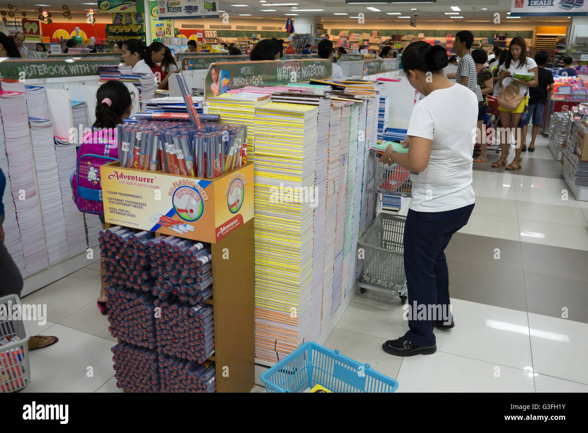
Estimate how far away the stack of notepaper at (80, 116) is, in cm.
386.9
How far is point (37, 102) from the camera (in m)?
3.361
